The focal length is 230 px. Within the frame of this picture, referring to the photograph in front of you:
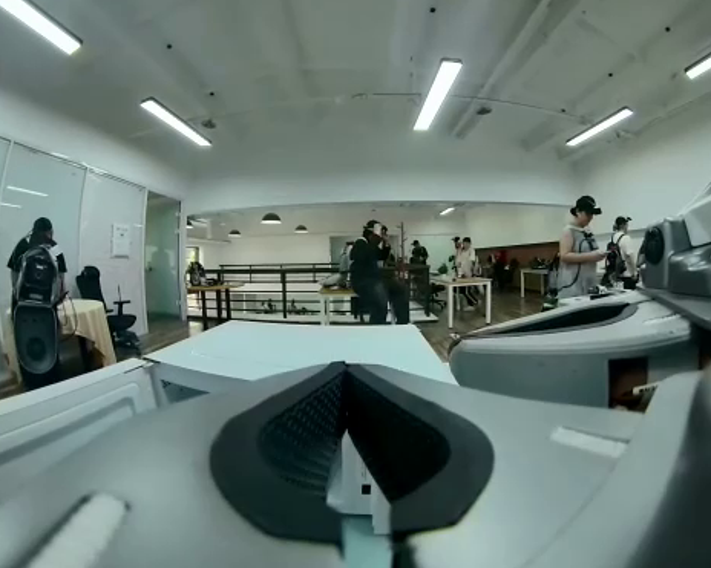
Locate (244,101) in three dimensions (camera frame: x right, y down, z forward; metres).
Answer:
(-1.678, -2.710, 2.604)

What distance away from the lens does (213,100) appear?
243.6 cm

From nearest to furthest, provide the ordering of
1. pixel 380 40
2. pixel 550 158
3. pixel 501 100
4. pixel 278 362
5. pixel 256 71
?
pixel 278 362, pixel 380 40, pixel 256 71, pixel 501 100, pixel 550 158

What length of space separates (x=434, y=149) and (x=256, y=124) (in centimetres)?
315.3

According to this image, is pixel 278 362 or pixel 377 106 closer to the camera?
pixel 278 362

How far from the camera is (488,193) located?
142.39 inches

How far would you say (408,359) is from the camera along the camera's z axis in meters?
0.327

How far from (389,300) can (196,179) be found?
400.1cm

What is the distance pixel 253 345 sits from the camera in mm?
362

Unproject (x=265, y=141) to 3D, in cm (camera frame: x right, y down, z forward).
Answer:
(-156.9, -246.2, 338.4)

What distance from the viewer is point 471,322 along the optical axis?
3.626 meters

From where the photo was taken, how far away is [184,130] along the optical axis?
2033mm

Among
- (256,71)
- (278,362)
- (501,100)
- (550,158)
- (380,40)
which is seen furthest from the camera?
(550,158)

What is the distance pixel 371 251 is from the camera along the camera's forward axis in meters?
2.666

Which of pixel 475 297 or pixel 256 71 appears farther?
pixel 475 297

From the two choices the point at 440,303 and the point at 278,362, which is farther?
the point at 440,303

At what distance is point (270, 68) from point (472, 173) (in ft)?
11.845

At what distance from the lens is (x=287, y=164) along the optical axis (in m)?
3.468

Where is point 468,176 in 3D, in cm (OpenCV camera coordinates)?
(201.1, -183.9, 357.0)

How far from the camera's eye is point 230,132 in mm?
3288

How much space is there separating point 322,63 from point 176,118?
1900 millimetres

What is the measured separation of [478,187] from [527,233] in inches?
89.25

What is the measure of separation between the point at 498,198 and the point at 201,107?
5236mm
